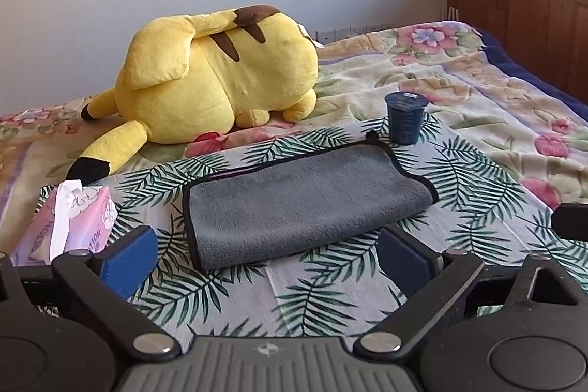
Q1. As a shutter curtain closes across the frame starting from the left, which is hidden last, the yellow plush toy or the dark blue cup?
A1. the dark blue cup

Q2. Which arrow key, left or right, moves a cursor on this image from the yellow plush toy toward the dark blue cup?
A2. right

